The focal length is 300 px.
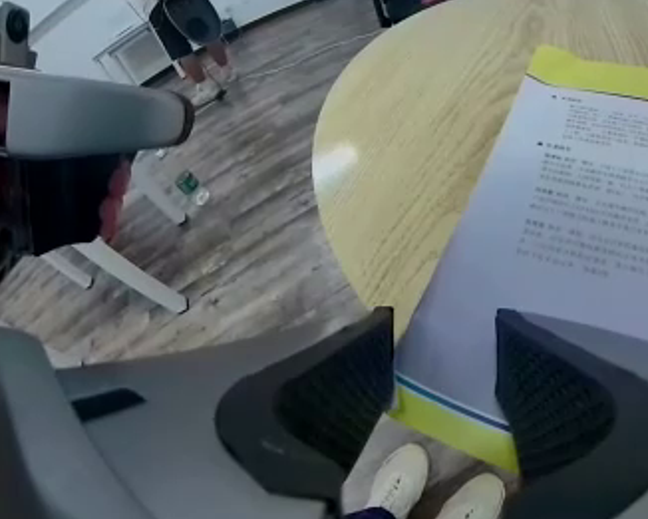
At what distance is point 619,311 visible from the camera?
82mm

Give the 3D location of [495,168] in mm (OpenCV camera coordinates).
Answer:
(88, -45, 134)

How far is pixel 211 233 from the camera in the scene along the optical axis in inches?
58.32

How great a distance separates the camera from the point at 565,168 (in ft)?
0.368

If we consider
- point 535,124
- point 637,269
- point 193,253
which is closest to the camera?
point 637,269

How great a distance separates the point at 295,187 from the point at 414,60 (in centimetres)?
118.0

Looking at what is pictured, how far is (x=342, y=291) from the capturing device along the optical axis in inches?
41.10

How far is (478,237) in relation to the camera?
0.127m

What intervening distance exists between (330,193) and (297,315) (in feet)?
3.007

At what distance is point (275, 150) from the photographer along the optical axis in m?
1.617

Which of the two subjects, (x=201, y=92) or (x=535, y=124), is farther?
(x=201, y=92)

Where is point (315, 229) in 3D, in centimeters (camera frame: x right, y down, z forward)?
(-3.6, -11.4, 122.4)

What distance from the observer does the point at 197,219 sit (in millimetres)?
1581

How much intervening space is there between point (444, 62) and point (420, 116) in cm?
8.7

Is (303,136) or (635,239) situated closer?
(635,239)

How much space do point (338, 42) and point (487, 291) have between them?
268.0cm

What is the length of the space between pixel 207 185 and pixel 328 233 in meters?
1.685

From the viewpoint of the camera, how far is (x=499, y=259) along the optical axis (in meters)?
0.118

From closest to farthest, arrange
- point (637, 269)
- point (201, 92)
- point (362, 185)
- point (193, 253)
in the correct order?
point (637, 269)
point (362, 185)
point (193, 253)
point (201, 92)

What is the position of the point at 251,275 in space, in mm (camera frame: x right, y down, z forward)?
(-279, 64, 1255)

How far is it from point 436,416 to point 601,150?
15.4cm

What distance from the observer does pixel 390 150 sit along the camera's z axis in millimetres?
194
